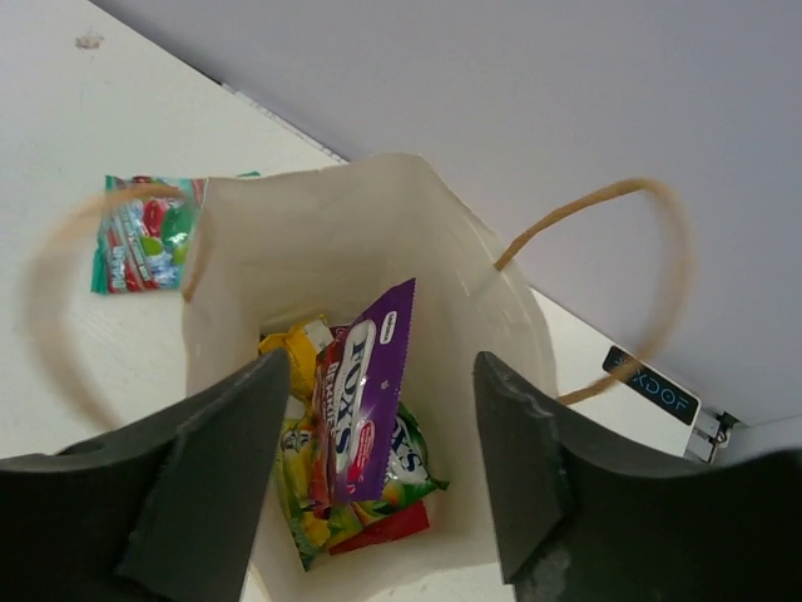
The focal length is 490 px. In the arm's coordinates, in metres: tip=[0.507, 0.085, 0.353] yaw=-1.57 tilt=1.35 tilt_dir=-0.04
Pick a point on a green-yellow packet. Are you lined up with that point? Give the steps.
Green-yellow packet: at (313, 496)
Going straight down, the gripper lands at: (333, 488)
Gap right in the picture ≈ -0.017 m
Gap up in the picture ≈ -0.011 m
Picture right, in the arm's axes = (cos(yaw), sin(yaw)) = (cos(-1.57), sin(-1.57)) = (0.001, -1.000)
Picture up, in the arm's axes = (-sin(yaw), cos(yaw)) = (1.000, 0.001)
Move = gap right × picture right + gap up × picture up = -0.017 × (0.001, -1.000) + (-0.011) × (1.000, 0.001) = (-0.011, 0.017) m
Goal = tip + move = (0.507, 0.085) + (-0.011, 0.017) = (0.496, 0.102) m
Length of the move = √((-0.011)² + 0.017²) = 0.02025 m
Lined up (within 0.02 m)? 0.02025 ≥ 0.02, so no
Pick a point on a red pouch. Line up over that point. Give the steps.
Red pouch: at (382, 527)
Going straight down, the gripper lands at: (333, 488)
Gap right in the picture ≈ 0.042 m
Gap up in the picture ≈ -0.033 m
Picture right, in the arm's axes = (cos(yaw), sin(yaw)) = (cos(-1.57), sin(-1.57)) = (0.001, -1.000)
Picture up, in the arm's axes = (-sin(yaw), cos(yaw)) = (1.000, 0.001)
Move = gap right × picture right + gap up × picture up = 0.042 × (0.001, -1.000) + (-0.033) × (1.000, 0.001) = (-0.033, -0.042) m
Goal = tip + move = (0.507, 0.085) + (-0.033, -0.042) = (0.474, 0.043) m
Length of the move = √((-0.033)² + (-0.042)²) = 0.053 m
Lined up to begin with (within 0.02 m)? 0.053 ≥ 0.02, so no
